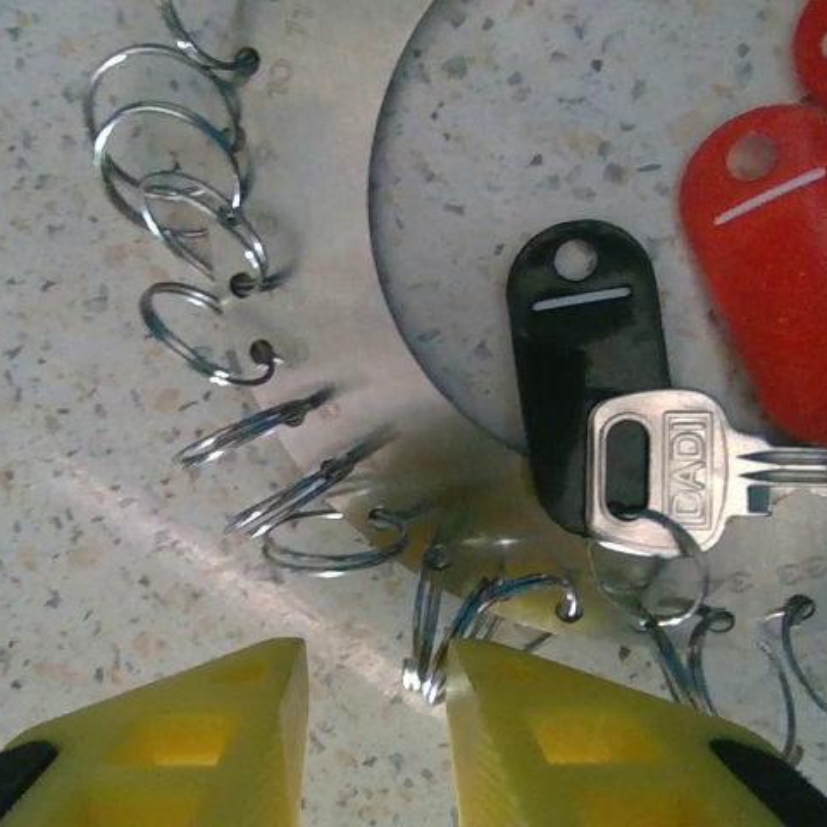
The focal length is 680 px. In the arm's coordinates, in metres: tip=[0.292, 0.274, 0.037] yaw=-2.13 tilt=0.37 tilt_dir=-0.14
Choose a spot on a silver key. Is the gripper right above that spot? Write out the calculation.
Silver key: pixel (657, 469)
Where the gripper would land: (398, 601)
Gap right in the picture ≈ 0.040 m
Gap up in the picture ≈ 0.026 m
Picture right, in the arm's axes = (cos(yaw), sin(yaw)) = (cos(-2.13), sin(-2.13)) = (-0.531, -0.848)
Picture up, in the arm's axes = (-sin(yaw), cos(yaw)) = (0.848, -0.531)
Move = gap right × picture right + gap up × picture up = 0.040 × (-0.531, -0.848) + 0.026 × (0.848, -0.531) = (0.001, -0.048) m
Goal = tip + move = (0.292, 0.274) + (0.001, -0.048) = (0.293, 0.226) m
Length of the move = √(0.001² + (-0.048)²) = 0.048 m
Lined up (within 0.02 m)? 0.048 ≥ 0.02, so no
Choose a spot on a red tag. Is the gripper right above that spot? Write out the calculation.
Red tag: pixel (786, 259)
Where the gripper would land: (398, 601)
Gap right in the picture ≈ 0.056 m
Gap up in the picture ≈ 0.056 m
Picture right, in the arm's axes = (cos(yaw), sin(yaw)) = (cos(-2.13), sin(-2.13)) = (-0.531, -0.848)
Picture up, in the arm's axes = (-sin(yaw), cos(yaw)) = (0.848, -0.531)
Move = gap right × picture right + gap up × picture up = 0.056 × (-0.531, -0.848) + 0.056 × (0.848, -0.531) = (0.018, -0.077) m
Goal = tip + move = (0.292, 0.274) + (0.018, -0.077) = (0.310, 0.197) m
Length of the move = √(0.018² + (-0.077)²) = 0.079 m
Lined up (within 0.02 m)? 0.079 ≥ 0.02, so no
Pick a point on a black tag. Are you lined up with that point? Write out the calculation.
Black tag: pixel (584, 354)
Where the gripper would land: (398, 601)
Gap right in the picture ≈ 0.030 m
Gap up in the picture ≈ 0.043 m
Picture right, in the arm's axes = (cos(yaw), sin(yaw)) = (cos(-2.13), sin(-2.13)) = (-0.531, -0.848)
Picture up, in the arm's axes = (-sin(yaw), cos(yaw)) = (0.848, -0.531)
Move = gap right × picture right + gap up × picture up = 0.030 × (-0.531, -0.848) + 0.043 × (0.848, -0.531) = (0.021, -0.048) m
Goal = tip + move = (0.292, 0.274) + (0.021, -0.048) = (0.313, 0.226) m
Length of the move = √(0.021² + (-0.048)²) = 0.052 m
Lined up (within 0.02 m)? 0.052 ≥ 0.02, so no
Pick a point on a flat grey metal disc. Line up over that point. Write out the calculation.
Flat grey metal disc: pixel (329, 371)
Where the gripper would land: (398, 601)
Gap right in the picture ≈ -0.011 m
Gap up in the picture ≈ 0.040 m
Picture right, in the arm's axes = (cos(yaw), sin(yaw)) = (cos(-2.13), sin(-2.13)) = (-0.531, -0.848)
Picture up, in the arm's axes = (-sin(yaw), cos(yaw)) = (0.848, -0.531)
Move = gap right × picture right + gap up × picture up = -0.011 × (-0.531, -0.848) + 0.040 × (0.848, -0.531) = (0.040, -0.012) m
Goal = tip + move = (0.292, 0.274) + (0.040, -0.012) = (0.332, 0.262) m
Length of the move = √(0.040² + (-0.012)²) = 0.042 m
Lined up already (within 0.02 m)? 0.042 ≥ 0.02, so no
